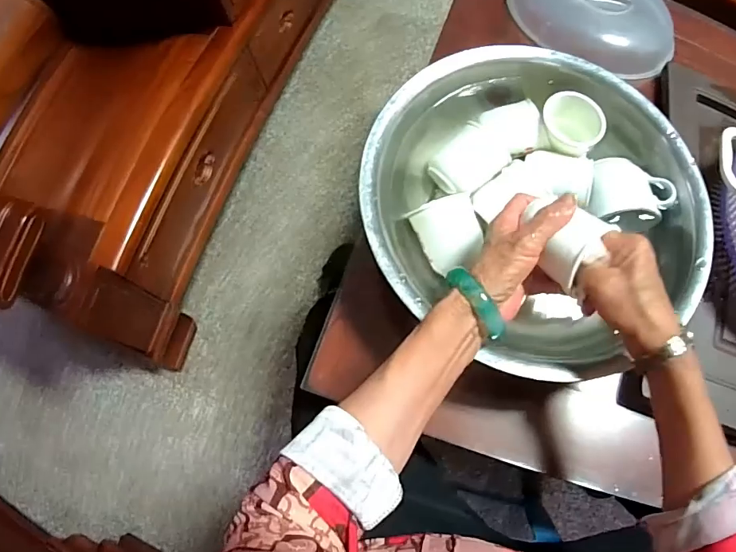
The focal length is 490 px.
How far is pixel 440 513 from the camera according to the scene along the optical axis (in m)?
0.49

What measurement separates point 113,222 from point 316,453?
0.68 m

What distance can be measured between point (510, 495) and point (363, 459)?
67.0 centimetres

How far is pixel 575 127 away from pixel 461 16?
267 millimetres

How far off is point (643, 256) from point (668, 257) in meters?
0.15

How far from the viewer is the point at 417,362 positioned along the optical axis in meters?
0.34

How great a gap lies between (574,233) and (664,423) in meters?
0.16

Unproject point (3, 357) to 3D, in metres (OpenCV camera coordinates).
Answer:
(-1.034, 0.216, 1.101)

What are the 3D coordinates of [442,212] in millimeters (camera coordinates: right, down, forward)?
(73, -62, 477)

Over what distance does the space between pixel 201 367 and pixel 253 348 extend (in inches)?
5.26

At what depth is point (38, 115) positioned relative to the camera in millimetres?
953

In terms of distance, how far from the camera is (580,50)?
1.871 feet

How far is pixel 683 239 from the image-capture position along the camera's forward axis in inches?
16.69

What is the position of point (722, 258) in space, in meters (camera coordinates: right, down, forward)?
(0.418, -0.029, 0.468)

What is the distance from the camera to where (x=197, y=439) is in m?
1.00

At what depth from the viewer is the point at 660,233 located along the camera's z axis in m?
0.44

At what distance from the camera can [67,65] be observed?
94.3cm

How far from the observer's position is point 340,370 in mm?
474
